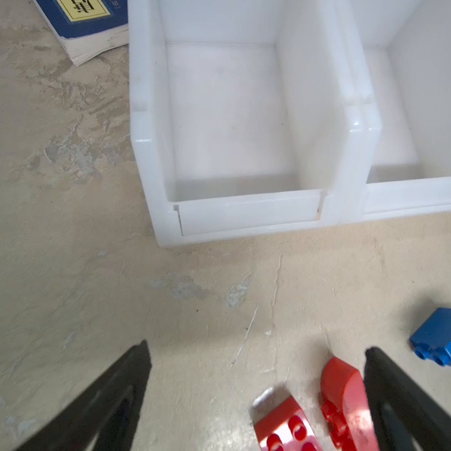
If you scanned the image starting at its left edge, which would you reach last, the red lego at column 343, row 398 or the blue lego at column 448, row 337?
A. the blue lego B. the red lego

A

To tow the blue book at column 88, row 24 further from the centre of the photo, which side of it should the rope be tied to, right or left?
A. right B. left

B

Looking through the wrist camera, on which side of the gripper would you not find the red lego at column 343, row 398: left or right?
A. right B. left

B

Which side edge, left or right, would the blue lego at column 448, row 337 leave the frame through if it took the shortest horizontal path out?
A. right B. left

A

Which is safer from a crop that removes the bottom part of the photo, the red lego at column 343, row 398 or the blue book at column 88, row 24?
A. the blue book B. the red lego

A

